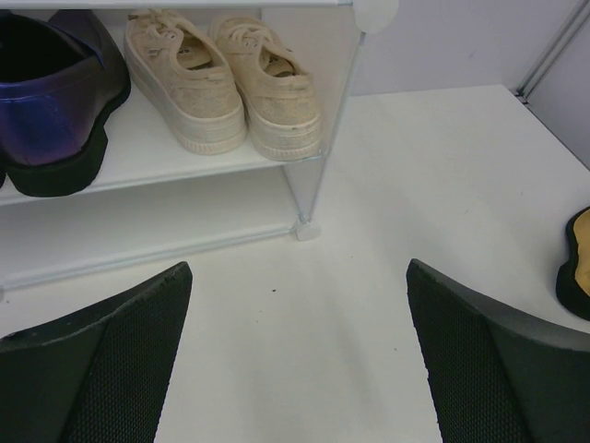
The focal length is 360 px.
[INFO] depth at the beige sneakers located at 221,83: 351 mm
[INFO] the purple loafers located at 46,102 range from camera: 290 mm
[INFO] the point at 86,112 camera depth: 334 mm
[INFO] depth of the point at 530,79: 872 mm
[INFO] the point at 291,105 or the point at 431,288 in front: the point at 431,288
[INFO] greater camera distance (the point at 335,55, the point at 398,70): the point at 398,70
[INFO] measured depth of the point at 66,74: 310 mm
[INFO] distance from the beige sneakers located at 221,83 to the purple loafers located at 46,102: 148 mm
